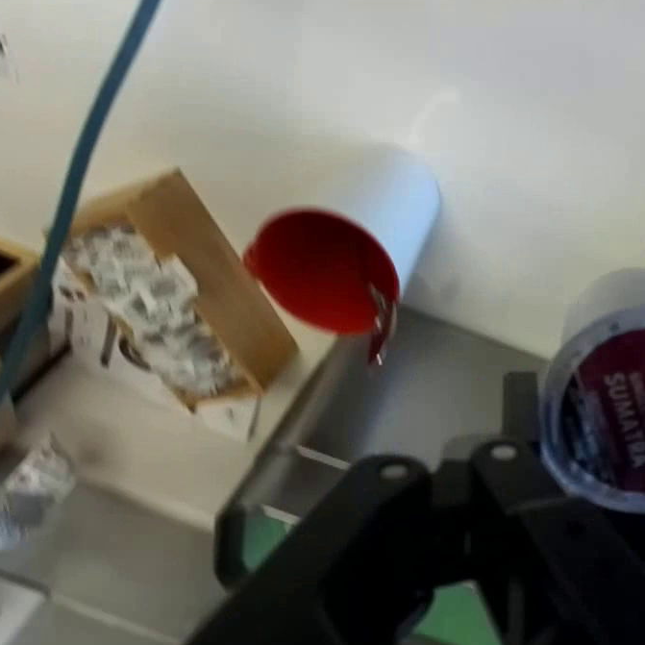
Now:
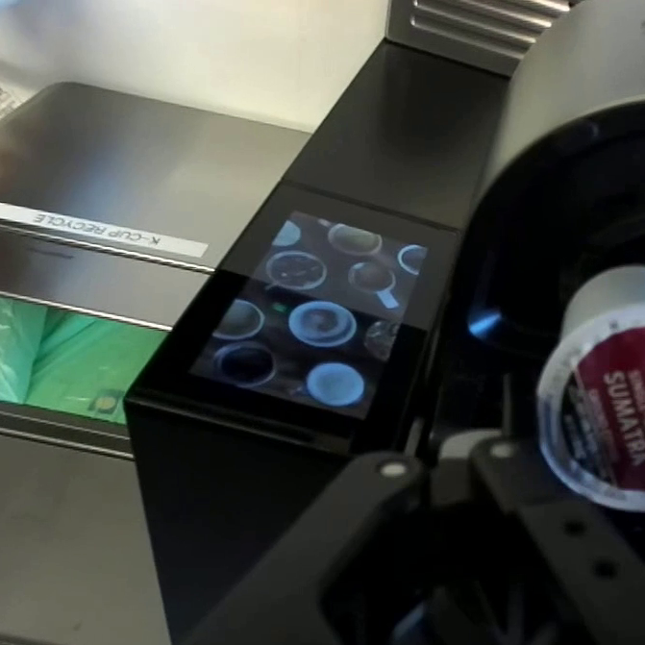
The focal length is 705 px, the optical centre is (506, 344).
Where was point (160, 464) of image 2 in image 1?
out of view
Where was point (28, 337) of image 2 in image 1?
hidden
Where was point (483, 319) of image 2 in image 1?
out of view
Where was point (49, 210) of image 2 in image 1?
hidden
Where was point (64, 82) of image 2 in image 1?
hidden
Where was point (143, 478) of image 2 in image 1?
out of view
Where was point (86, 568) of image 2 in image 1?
out of view
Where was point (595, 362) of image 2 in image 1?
moved
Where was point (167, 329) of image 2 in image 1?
hidden
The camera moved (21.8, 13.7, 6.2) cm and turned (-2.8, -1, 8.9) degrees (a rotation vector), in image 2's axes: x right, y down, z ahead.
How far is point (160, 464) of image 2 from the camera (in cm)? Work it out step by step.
Same point in image 1: out of view, so can't triangulate
Depth by eye ≈ 22.2 cm
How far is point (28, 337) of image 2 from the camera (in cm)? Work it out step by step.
Same point in image 1: hidden, so can't triangulate
Depth by eye ≈ 44.3 cm
